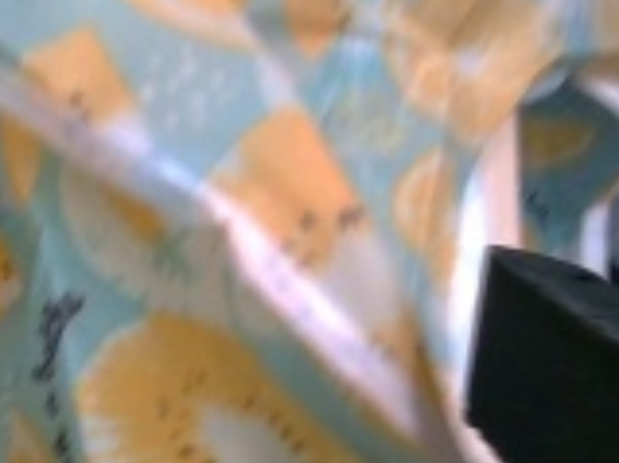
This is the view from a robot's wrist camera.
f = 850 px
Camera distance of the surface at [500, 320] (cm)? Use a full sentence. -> The distance from the camera to the surface at [500, 320] is 10 cm.
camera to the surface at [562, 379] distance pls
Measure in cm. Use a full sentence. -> From where the picture was taken, the surface at [562, 379] is about 9 cm away.
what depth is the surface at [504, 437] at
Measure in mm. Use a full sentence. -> The surface at [504, 437] appears at a camera distance of 102 mm.
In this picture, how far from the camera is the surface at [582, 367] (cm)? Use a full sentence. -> The surface at [582, 367] sits 9 cm from the camera.
